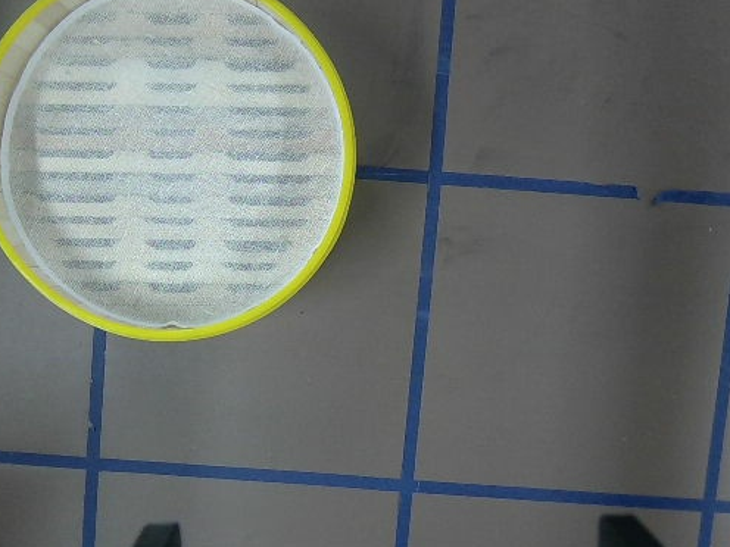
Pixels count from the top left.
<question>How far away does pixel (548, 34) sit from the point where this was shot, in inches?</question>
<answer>It's 20.2 inches away.</answer>
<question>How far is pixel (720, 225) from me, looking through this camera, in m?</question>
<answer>Somewhere near 0.529 metres.</answer>
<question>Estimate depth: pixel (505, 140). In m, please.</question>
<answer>Pixel (505, 140) sits about 0.517 metres away.</answer>
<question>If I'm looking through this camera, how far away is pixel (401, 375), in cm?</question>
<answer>Maybe 52.6 centimetres.</answer>
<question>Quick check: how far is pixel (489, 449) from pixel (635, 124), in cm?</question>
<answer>That's roughly 27.2 centimetres.</answer>
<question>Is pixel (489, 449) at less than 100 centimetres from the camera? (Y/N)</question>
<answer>Y</answer>
